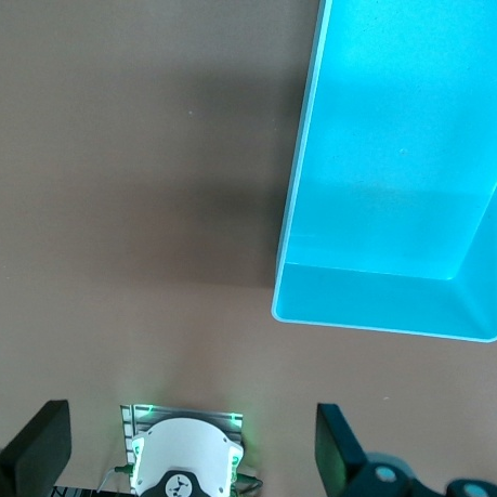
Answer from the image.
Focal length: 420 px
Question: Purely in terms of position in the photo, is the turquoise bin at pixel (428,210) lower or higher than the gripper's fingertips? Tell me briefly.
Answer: The turquoise bin at pixel (428,210) is higher in the photo.

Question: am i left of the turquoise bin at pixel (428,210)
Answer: Yes

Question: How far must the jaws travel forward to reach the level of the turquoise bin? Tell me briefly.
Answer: Still 31.1cm.

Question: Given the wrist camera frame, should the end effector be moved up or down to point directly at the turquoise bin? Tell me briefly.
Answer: Up, in the camera frame.

